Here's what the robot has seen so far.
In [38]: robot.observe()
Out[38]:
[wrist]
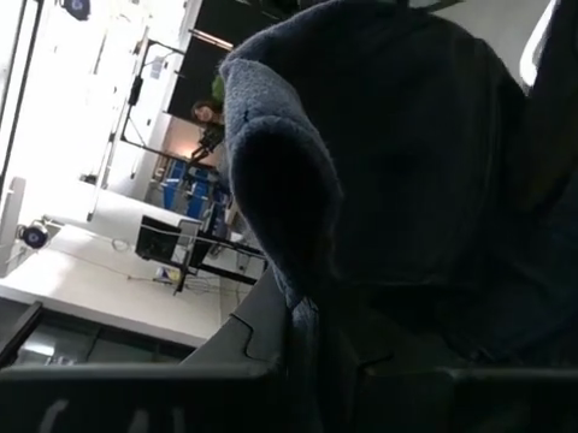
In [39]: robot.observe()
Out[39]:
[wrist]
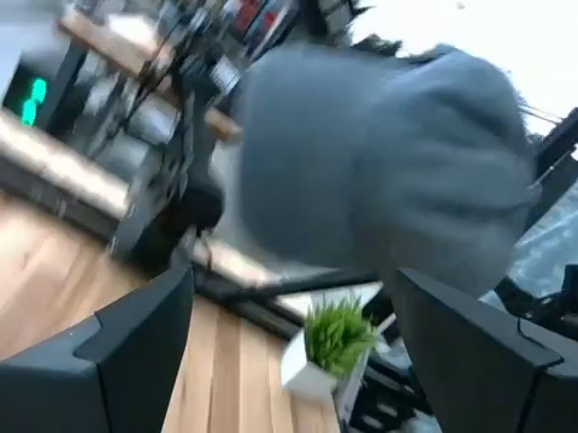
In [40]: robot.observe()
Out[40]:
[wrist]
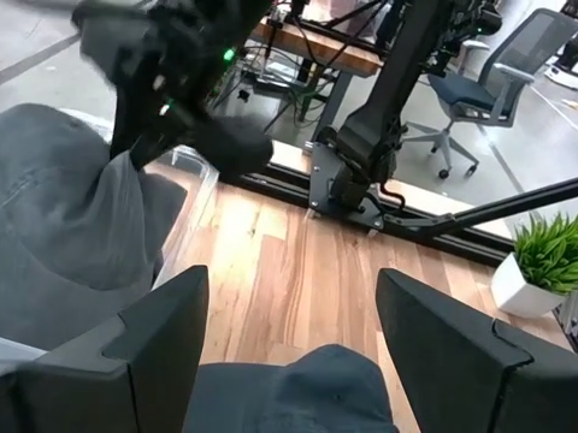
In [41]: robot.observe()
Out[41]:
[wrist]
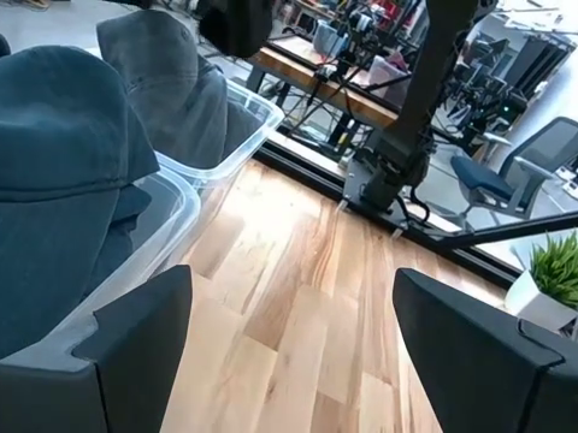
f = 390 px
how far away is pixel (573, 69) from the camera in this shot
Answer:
Close to 4.73 m.
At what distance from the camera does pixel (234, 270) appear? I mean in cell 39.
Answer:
0.73 m from the camera.
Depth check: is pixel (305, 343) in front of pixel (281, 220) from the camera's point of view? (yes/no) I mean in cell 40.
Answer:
Yes.
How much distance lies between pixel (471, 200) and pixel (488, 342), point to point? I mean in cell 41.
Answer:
Roughly 3.33 m.
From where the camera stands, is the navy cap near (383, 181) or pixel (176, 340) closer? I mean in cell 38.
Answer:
The navy cap near (383, 181) sits closer.
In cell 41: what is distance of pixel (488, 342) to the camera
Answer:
Pixel (488, 342) sits about 0.07 m away.
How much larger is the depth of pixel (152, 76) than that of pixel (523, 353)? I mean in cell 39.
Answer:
1.42 m more distance.
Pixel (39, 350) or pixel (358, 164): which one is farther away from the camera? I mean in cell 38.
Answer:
That's pixel (39, 350).
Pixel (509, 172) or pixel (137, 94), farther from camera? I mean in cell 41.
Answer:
Pixel (509, 172) is the farther one.
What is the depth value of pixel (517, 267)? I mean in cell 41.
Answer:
Looks like 0.76 m.
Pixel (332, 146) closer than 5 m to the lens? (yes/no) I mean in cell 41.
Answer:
Yes.
